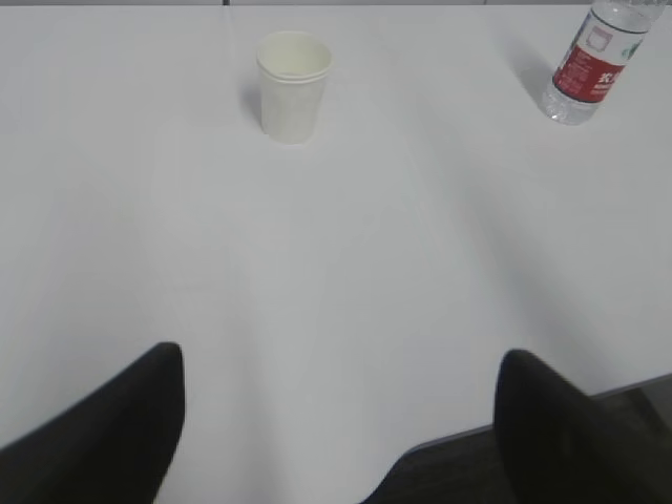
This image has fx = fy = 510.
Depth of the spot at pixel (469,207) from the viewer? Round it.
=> Roughly 48 centimetres
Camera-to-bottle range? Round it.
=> Roughly 52 centimetres
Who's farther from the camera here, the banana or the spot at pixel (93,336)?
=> Not visible
